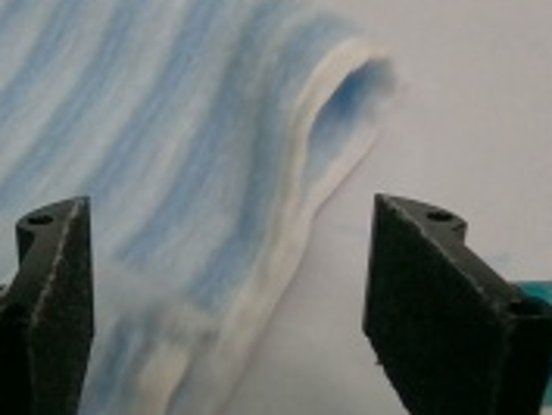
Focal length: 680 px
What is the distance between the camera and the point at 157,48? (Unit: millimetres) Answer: About 181 millimetres
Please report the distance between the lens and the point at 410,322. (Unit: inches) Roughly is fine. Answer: About 4 inches
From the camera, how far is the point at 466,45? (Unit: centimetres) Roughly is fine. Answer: About 18 centimetres
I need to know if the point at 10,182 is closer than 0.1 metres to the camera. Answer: No
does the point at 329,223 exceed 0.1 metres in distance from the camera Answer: Yes
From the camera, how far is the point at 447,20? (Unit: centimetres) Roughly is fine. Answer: About 18 centimetres
